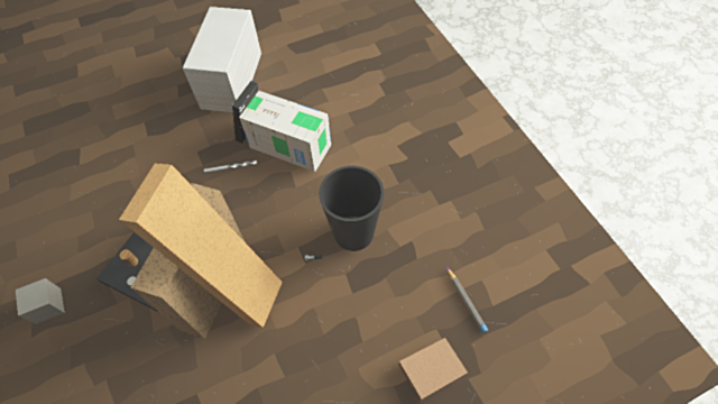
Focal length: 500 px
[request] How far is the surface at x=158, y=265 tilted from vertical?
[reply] about 90°
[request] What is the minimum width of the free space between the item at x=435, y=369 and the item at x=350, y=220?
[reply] about 5.4 inches
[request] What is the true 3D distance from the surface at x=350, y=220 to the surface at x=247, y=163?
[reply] about 8.6 inches
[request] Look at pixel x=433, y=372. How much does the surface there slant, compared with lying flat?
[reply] about 16°
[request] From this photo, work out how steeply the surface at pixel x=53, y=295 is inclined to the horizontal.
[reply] about 89°
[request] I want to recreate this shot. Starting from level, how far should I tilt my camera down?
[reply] about 60°
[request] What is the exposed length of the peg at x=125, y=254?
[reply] about 0.9 inches
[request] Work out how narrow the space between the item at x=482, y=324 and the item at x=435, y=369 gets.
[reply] about 1.5 inches
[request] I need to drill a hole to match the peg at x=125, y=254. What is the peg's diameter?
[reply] about 0.5 inches
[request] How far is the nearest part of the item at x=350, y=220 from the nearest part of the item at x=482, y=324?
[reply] about 3.7 inches
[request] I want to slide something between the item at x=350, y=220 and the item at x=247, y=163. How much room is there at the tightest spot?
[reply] about 5.6 inches
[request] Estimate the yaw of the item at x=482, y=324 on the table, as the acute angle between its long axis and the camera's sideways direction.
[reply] about 65°
